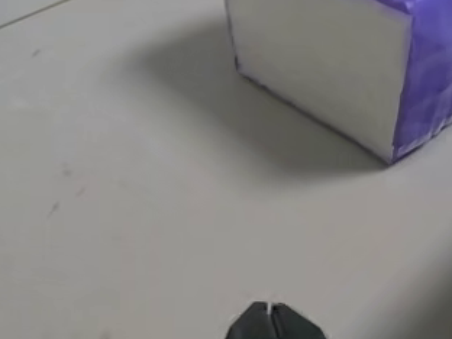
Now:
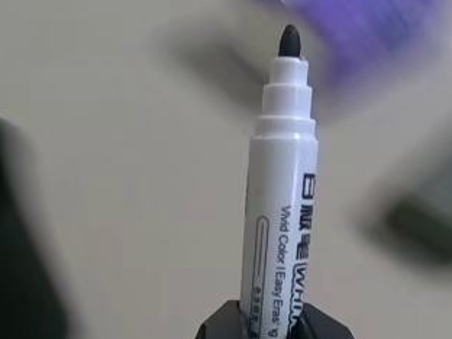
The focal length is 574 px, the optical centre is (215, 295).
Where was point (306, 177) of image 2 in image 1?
moved
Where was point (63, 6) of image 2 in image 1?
out of view
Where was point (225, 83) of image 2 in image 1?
[184, 117]
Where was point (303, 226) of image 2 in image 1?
moved
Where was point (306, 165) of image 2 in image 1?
moved
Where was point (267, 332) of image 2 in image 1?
moved
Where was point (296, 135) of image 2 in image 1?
moved
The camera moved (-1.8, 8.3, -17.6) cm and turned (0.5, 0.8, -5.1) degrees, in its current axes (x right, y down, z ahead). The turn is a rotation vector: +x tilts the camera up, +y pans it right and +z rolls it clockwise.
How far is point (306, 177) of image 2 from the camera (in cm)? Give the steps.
Same point in image 1: it moved, so can't triangulate
Depth by eye ≈ 11.2 cm
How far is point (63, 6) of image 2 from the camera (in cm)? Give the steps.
Same point in image 1: out of view, so can't triangulate
Depth by eye ≈ 52.6 cm
